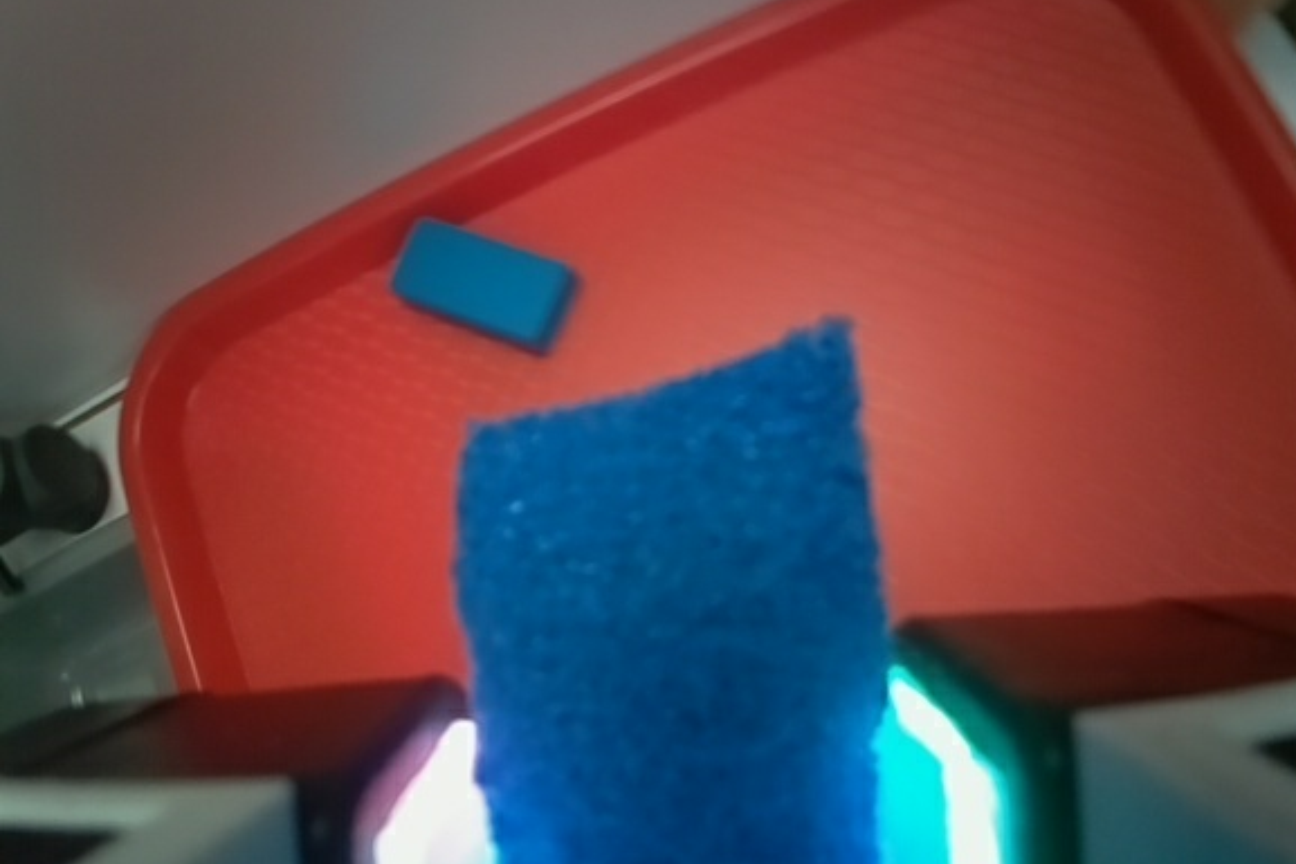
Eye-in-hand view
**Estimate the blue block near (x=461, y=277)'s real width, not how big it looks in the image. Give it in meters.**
About 0.030 meters, judging by the image.

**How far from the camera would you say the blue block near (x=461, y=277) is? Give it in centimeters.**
I'd say 24.9 centimeters.

